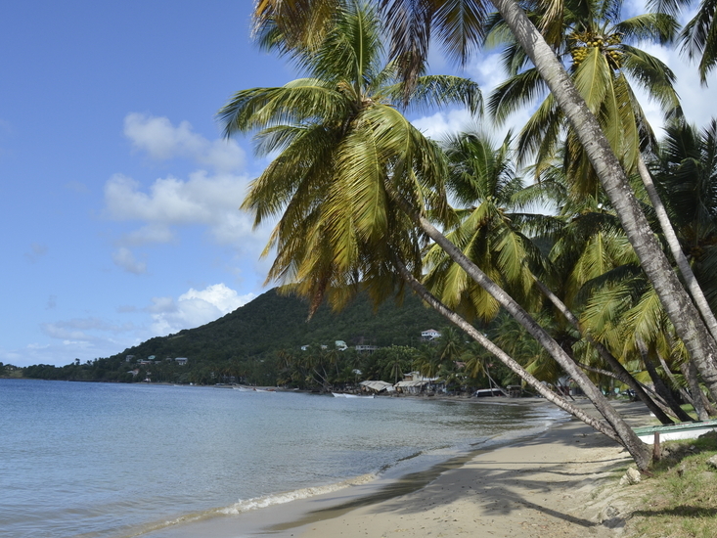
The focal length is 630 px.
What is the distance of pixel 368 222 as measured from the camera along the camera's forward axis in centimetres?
871

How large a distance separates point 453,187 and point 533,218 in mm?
2081

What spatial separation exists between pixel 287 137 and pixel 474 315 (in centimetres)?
750

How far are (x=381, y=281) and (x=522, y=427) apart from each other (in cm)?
2462

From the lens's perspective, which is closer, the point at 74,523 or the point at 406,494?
the point at 74,523

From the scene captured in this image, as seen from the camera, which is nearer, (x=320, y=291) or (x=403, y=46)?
(x=403, y=46)

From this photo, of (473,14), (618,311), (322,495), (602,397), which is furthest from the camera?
(322,495)

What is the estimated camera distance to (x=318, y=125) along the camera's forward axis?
10.3m

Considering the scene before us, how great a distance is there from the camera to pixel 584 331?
37.0ft

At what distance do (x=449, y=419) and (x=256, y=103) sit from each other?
35.1 m

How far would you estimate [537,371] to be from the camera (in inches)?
1176

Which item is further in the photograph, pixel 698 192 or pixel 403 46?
pixel 698 192

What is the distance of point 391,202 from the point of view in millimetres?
10120

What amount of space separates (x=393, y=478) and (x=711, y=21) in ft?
37.5

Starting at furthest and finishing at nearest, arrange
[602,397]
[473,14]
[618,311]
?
1. [618,311]
2. [602,397]
3. [473,14]

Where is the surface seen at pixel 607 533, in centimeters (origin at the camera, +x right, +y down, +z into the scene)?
(291, 311, 757)

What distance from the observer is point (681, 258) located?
868 cm

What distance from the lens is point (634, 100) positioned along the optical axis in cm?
1075

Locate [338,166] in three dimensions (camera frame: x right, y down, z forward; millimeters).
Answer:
(-308, -1542, 9607)

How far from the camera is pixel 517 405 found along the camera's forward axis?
6365 centimetres

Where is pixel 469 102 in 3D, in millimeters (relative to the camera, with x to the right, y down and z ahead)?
(1999, -3046, 11876)

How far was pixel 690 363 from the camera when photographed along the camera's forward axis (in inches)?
478

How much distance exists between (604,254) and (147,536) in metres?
11.4
